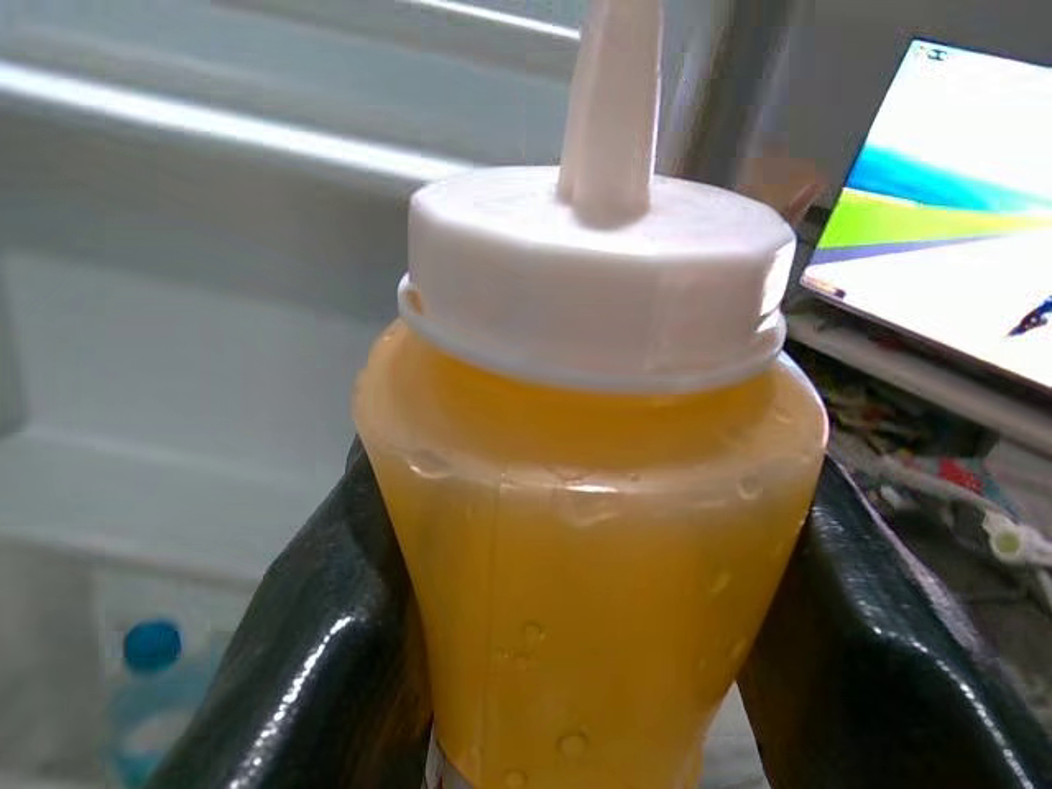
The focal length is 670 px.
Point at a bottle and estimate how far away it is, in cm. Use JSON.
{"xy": [594, 431], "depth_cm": 5.7}
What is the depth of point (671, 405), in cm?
5.8
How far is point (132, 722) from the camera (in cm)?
36.9
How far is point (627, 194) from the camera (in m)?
0.06
